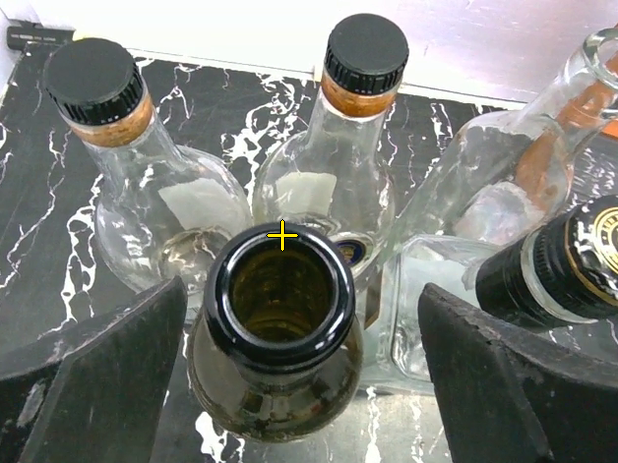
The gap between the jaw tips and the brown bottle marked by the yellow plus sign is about 5.8 centimetres.
